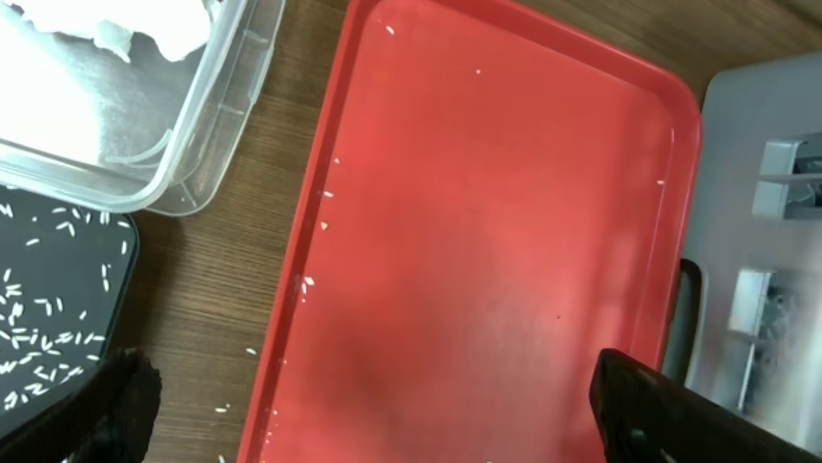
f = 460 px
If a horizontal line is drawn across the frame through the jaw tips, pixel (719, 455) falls below it.
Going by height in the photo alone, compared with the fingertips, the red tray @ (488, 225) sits higher.
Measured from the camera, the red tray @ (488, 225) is 12.5 in away.
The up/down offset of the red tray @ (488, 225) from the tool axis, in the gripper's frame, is 3.0 in down.
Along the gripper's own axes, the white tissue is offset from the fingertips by 5.4 in to the left, 2.4 in up and 6.6 in forward.
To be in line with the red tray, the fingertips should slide 3.1 in to the right.
